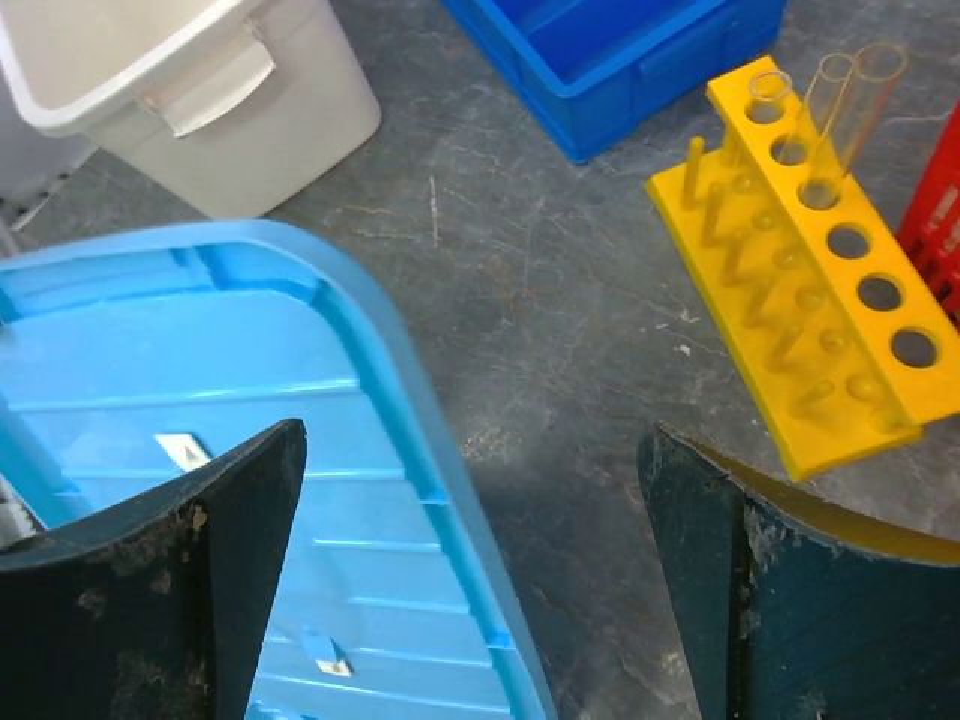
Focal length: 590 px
From the tips of the fingers, how far is it to the lid located at (155, 345)? A rough figure will do. -> roughly 13 cm
